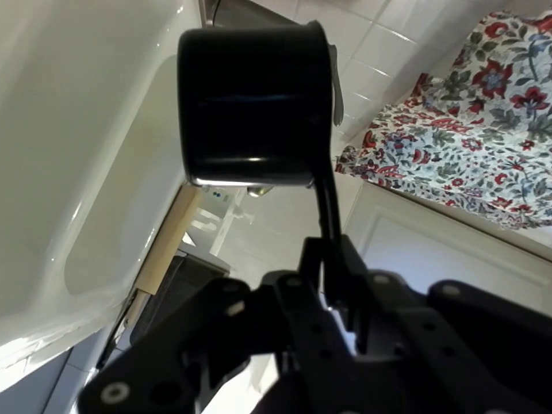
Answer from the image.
**Question:** Is point x=161, y=243 farther from the camera than the black cup @ x=253, y=109, or is it the other way around?
**Answer:** Point x=161, y=243

**Question:** How far away does point x=193, y=394 sit from the point where this was shot? Round it.
**Answer:** 0.09 meters

**Question:** Judging from the image, how far is point x=155, y=225 from the black cup @ x=253, y=109? Round it.
**Answer:** 0.84 meters

**Question:** I need the actual distance from point x=69, y=79 to point x=161, y=243, not the on-screen one. Round it.
**Answer:** 0.48 meters

**Question:** From the camera's viewpoint, is point x=69, y=79 closer in than point x=341, y=303? Return a boolean.
**Answer:** False

